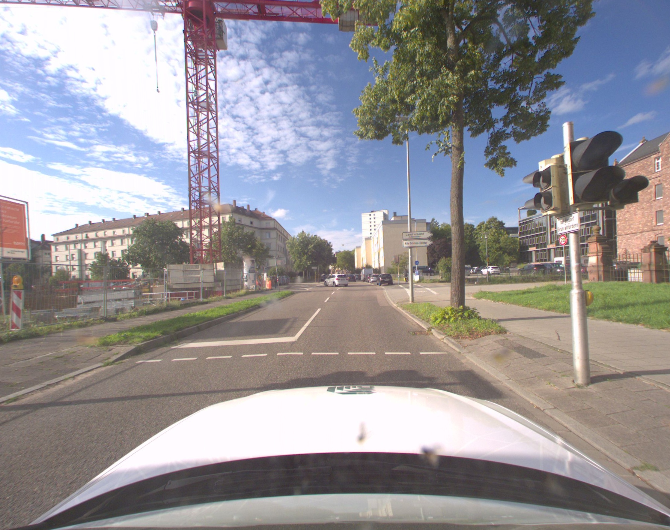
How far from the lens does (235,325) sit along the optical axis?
9.99 metres

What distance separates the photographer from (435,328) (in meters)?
7.40

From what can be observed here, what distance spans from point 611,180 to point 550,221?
3028 inches

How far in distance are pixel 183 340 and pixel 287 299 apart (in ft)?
41.1

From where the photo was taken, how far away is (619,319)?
6.52 metres

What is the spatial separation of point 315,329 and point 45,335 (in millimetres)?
7545

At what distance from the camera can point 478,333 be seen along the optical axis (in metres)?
6.27

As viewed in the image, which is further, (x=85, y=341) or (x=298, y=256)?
(x=298, y=256)

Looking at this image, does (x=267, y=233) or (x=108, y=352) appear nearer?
(x=108, y=352)

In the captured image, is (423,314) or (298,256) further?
(298,256)

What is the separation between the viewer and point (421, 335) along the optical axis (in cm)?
705

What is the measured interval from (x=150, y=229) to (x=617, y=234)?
73719 millimetres

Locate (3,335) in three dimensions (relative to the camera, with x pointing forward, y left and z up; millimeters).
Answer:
(7555, 8252, -1758)

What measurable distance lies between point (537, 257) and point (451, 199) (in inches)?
3080

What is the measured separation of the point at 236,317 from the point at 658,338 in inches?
492

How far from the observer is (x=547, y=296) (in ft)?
37.6

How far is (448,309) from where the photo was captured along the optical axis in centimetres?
773

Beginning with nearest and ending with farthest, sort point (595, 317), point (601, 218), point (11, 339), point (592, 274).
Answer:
point (595, 317) < point (11, 339) < point (592, 274) < point (601, 218)

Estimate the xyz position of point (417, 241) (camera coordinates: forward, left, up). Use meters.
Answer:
(13.56, -3.91, 1.06)

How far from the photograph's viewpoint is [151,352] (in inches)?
263

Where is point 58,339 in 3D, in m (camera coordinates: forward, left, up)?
(7.70, 7.07, -1.89)

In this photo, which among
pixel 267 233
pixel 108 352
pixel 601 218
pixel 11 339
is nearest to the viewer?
pixel 108 352

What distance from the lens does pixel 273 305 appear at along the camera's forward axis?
16898 mm
